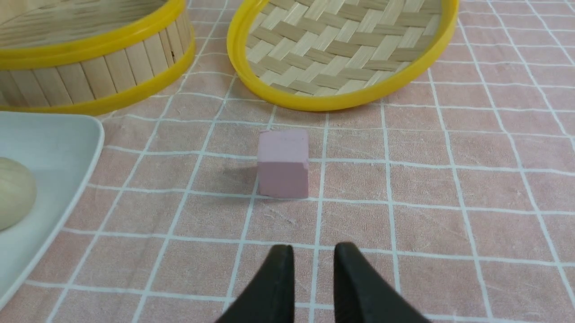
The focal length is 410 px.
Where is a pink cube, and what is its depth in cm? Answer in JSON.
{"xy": [284, 145], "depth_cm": 27.8}
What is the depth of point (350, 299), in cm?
9.1
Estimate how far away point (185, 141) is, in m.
0.337
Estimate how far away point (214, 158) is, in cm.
32.2
